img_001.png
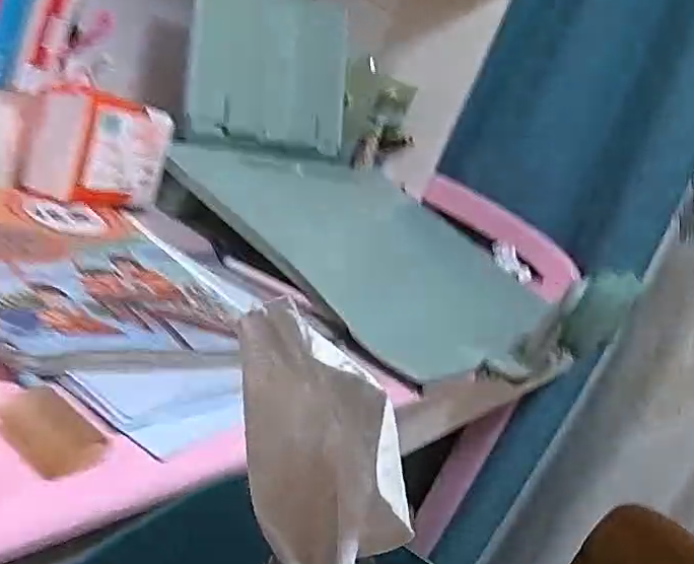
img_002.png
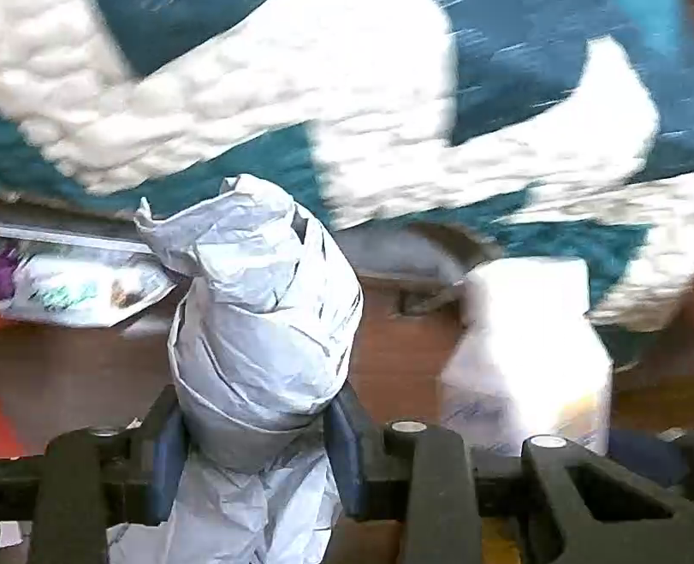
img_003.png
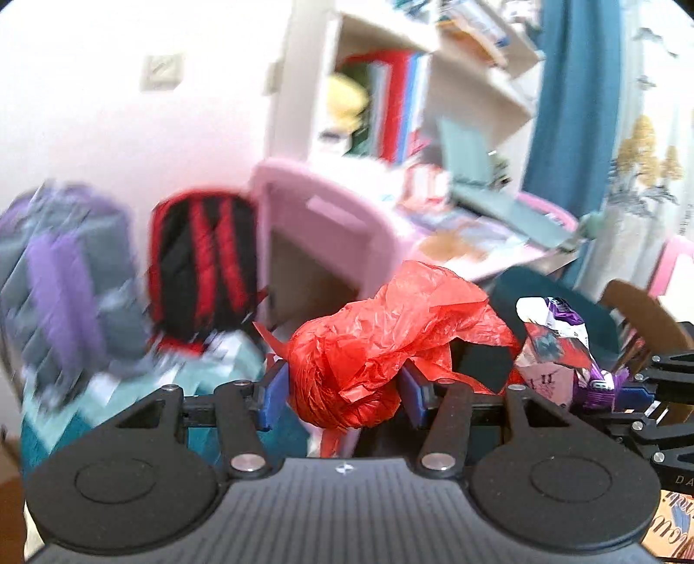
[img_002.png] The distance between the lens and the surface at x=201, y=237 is 11.5 cm.
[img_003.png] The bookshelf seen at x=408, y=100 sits 64.8 cm from the camera.
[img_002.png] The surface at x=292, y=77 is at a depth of 23.3 cm.
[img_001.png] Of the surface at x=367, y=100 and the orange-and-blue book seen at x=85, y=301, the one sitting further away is the surface at x=367, y=100.
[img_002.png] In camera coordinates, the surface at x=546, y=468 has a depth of 8.9 cm.
